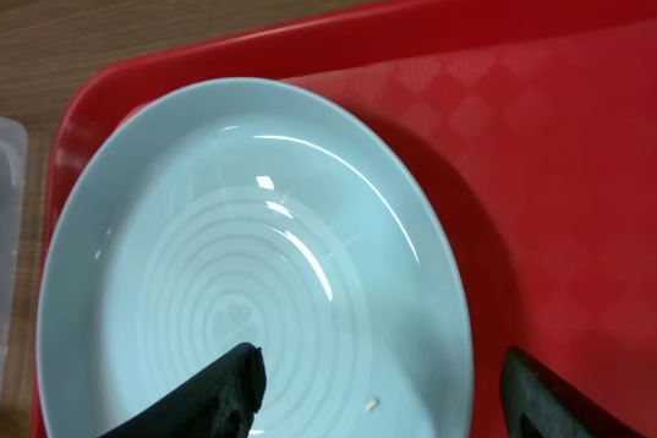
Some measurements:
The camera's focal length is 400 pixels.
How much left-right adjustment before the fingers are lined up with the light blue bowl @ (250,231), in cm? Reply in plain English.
In the left-right direction, the light blue bowl @ (250,231) is displaced from the claw by 5.1 cm to the left.
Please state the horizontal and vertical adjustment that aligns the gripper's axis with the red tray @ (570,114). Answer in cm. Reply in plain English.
The alignment correction needed for the red tray @ (570,114) in the gripper's frame is 5.8 cm to the right and 5.0 cm up.
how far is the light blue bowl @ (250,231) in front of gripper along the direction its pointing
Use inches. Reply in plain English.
The approach-axis offset between the TCP and the light blue bowl @ (250,231) is 2.7 in.
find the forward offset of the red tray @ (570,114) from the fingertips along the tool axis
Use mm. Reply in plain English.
Projected onto the approach axis, the distance from the fingertips to the red tray @ (570,114) comes to 50 mm.
